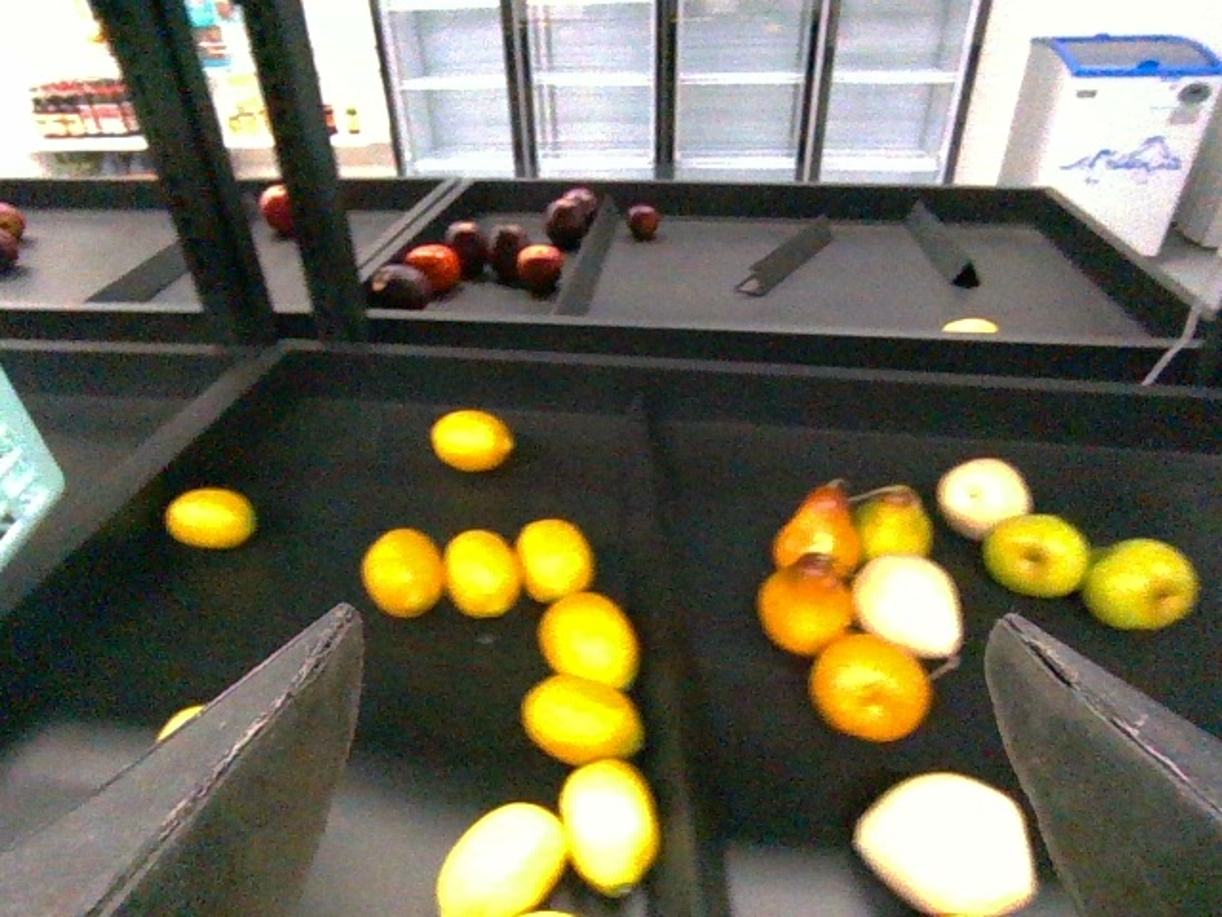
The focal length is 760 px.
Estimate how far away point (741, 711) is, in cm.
58.6
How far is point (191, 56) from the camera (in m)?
0.798
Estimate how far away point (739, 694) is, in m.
0.599
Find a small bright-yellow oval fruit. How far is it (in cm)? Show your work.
Location: (472, 440)
Opposite edges: (432, 440), (512, 440)
Size in the image = 512 - 432 = 80 px
Actual size ~ 9.0 cm
Depth = focal length * actual size / size in the image = 760 * 9.0 / 80 = 85.5 cm
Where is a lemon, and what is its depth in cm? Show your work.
Location: (210, 516)
Opposite edges: (210, 488), (210, 547)
Size in the image = 547 - 488 = 59 px
Actual size ~ 6.1 cm
Depth = focal length * actual size / size in the image = 760 * 6.1 / 59 = 78.6 cm
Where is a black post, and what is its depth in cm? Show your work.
Location: (149, 33)
Opposite edges: (161, 178), (225, 154)
Size in the image = sqrt((225 - 161)**2 + (178 - 154)**2) = 68 px
Actual size ~ 7.4 cm
Depth = focal length * actual size / size in the image = 760 * 7.4 / 68 = 82.7 cm
